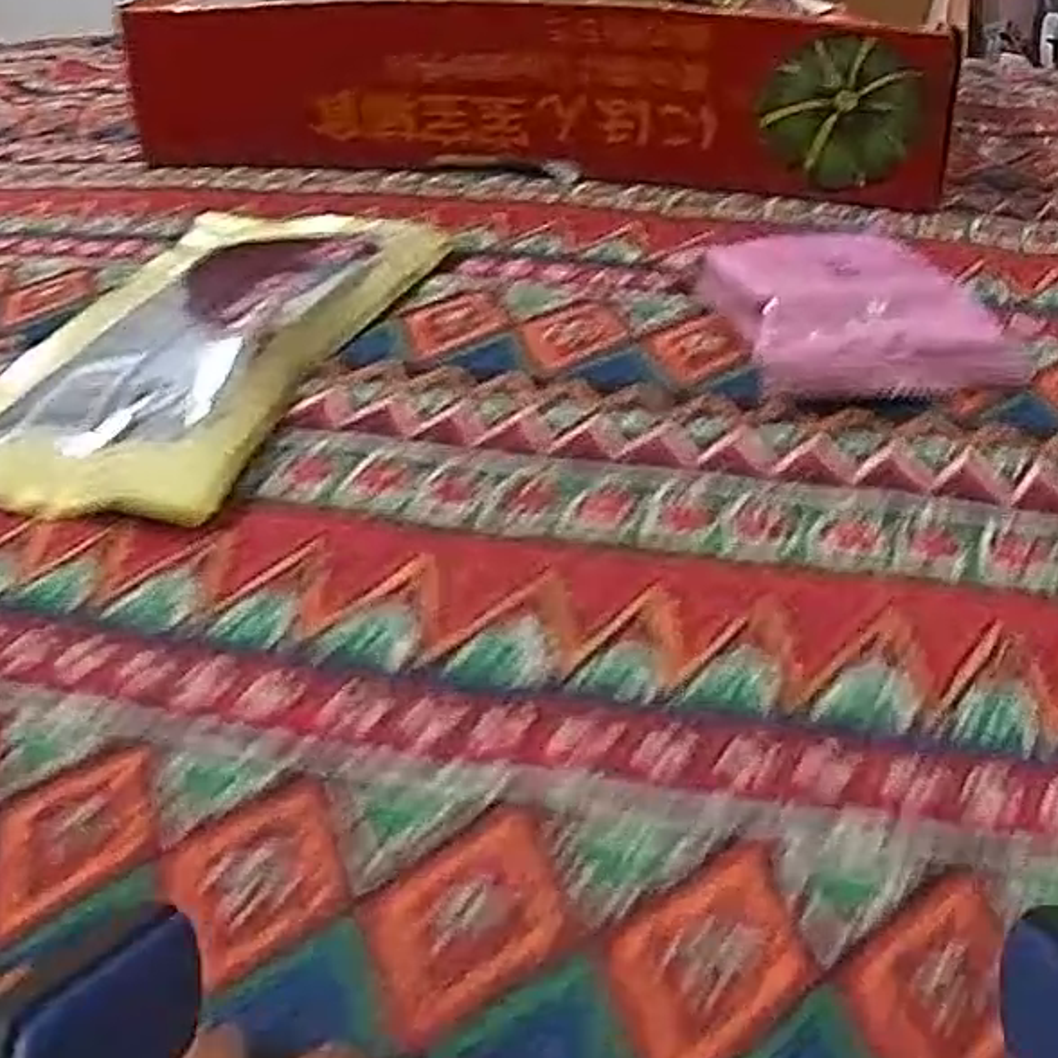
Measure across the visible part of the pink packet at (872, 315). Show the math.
True size ≈ 7.1 cm
Opposite edges: (725, 322), (991, 310)
Size in the image = √((991 − 725)² + (322 − 310)²) = 266 px
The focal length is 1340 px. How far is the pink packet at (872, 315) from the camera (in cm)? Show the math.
Depth = focal length × true size ÷ size in the image = 1340 × 7.1 ÷ 266 = 35.8 cm
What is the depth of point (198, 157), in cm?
49.7
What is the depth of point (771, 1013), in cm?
18.1
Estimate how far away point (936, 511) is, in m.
0.29
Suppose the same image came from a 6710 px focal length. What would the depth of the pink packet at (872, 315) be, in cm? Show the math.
Depth = focal length × true size ÷ size in the image = 6710 × 7.1 ÷ 266 = 179.1 cm
